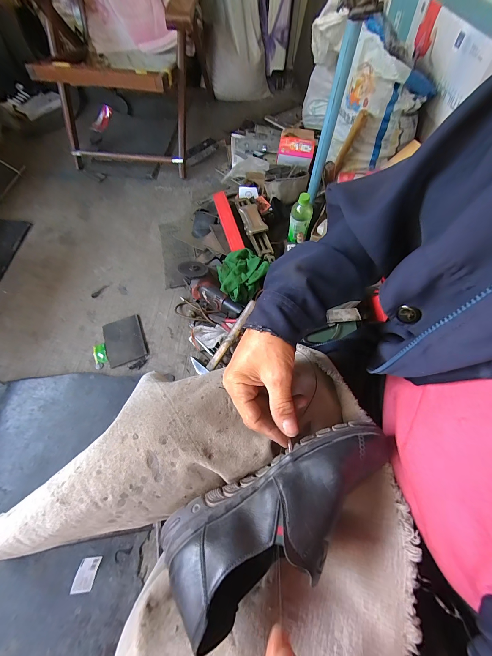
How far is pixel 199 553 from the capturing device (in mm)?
221

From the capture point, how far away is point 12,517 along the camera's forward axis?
0.26 m

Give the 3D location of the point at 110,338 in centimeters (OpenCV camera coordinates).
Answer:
(-39.3, 3.0, 76.5)

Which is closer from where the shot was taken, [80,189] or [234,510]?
[234,510]

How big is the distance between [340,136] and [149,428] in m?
0.94

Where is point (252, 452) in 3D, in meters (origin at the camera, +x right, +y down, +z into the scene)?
(0.007, 0.126, 0.266)

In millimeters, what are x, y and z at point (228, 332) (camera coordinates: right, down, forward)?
(-48, 14, 739)

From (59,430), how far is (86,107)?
1.21m

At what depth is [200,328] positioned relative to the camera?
0.77 m

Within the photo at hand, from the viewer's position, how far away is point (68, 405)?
67.2 centimetres

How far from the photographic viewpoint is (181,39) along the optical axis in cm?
74.6

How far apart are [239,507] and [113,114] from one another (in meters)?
1.45

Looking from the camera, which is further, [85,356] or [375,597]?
[85,356]

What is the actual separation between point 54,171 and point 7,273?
454 millimetres

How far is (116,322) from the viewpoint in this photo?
31.20 inches

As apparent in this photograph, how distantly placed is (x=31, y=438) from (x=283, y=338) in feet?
2.32

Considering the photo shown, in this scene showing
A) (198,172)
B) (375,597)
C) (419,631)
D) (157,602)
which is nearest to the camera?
(419,631)

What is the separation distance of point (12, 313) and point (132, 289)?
0.34 metres

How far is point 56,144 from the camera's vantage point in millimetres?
1028

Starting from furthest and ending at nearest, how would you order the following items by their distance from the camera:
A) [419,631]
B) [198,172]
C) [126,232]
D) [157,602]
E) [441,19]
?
[198,172], [126,232], [441,19], [157,602], [419,631]

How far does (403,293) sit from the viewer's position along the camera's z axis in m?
0.24

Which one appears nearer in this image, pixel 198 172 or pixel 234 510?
pixel 234 510

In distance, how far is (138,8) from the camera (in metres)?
0.77
